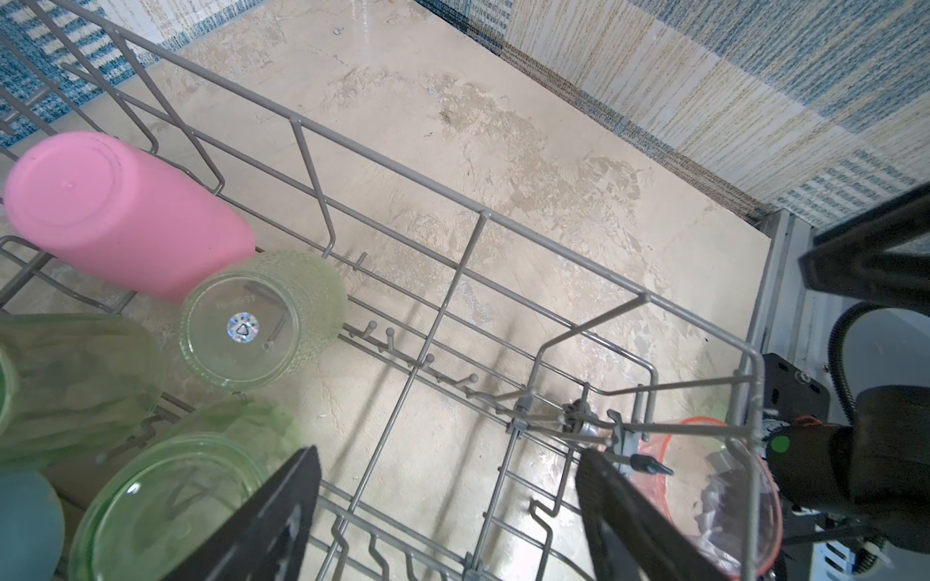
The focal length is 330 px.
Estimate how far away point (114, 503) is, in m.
0.120
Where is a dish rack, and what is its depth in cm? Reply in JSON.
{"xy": [373, 521], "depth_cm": 24.9}
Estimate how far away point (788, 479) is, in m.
0.275
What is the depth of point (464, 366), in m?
0.302
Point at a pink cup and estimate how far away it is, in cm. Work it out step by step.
Location: (101, 204)
Edge pixels: (99, 277), (158, 159)
Span in the image = sqrt((158 - 99)**2 + (277 - 159)**2) = 132 px
Actual span ~ 6.7 cm
Depth = focal length * actual span / span in the image = 330 * 6.7 / 132 = 16.8 cm
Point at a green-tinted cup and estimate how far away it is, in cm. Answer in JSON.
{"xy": [82, 366], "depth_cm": 16.8}
